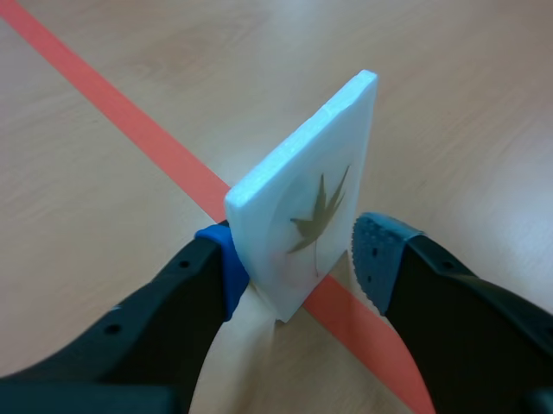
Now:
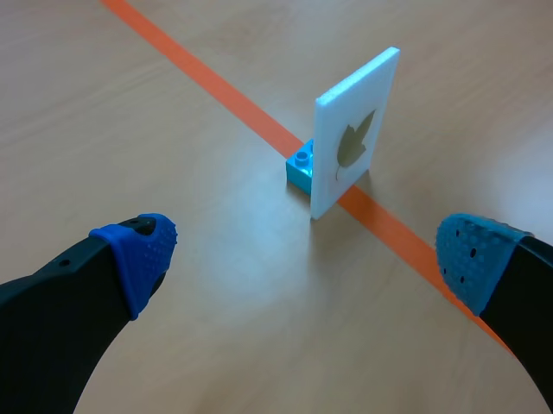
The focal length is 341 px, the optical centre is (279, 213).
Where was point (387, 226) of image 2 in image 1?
[375, 340]
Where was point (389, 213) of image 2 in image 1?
[377, 317]
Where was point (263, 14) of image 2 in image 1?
[208, 30]
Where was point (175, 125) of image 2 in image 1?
[72, 183]
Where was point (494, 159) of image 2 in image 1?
[525, 221]
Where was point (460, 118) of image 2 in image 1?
[470, 161]
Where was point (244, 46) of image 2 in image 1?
[181, 70]
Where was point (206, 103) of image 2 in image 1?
[119, 149]
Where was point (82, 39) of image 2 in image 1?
out of view
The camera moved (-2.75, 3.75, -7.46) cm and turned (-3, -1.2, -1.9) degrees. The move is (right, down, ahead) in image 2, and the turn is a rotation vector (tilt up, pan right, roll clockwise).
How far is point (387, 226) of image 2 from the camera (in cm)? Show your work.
Same point in image 1: (375, 340)
Lens distortion: small
Corrected for the turn = (375, 340) rotated by (3, 1.2, 1.9) degrees = (377, 324)
Shift in y = 324 - 226 = 98 px
Pixels from centre = 324 - 213 = 111 px
Depth = (focal length × move down - pixels from centre × move ahead) / shift = (341 × 3.75 - 111 × (-7.46)) / 98 = (1278.75 - (-828.06)) / 98 = 2106.81 / 98 = 21.5 cm
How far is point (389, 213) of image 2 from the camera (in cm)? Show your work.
Same point in image 1: (377, 317)
Lens distortion: small
Corrected for the turn = (377, 317) rotated by (3, 1.2, 1.9) degrees = (380, 302)
Shift in y = 302 - 213 = 89 px
Pixels from centre = 302 - 213 = 89 px
Depth = (focal length × move down - pixels from centre × move ahead) / shift = (341 × 3.75 - 89 × (-7.46)) / 89 = (1278.75 - (-663.94)) / 89 = 1942.69 / 89 = 21.8 cm
